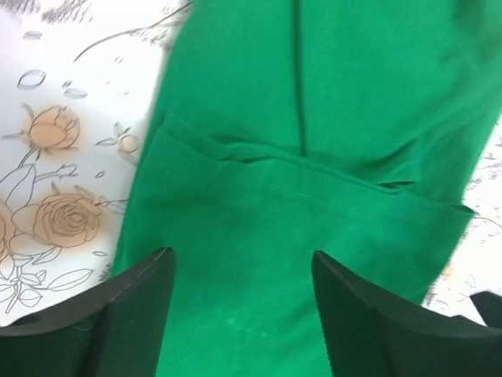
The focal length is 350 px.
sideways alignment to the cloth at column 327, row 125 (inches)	1.8 to the right
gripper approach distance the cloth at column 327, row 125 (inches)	2.8
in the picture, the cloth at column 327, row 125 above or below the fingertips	above
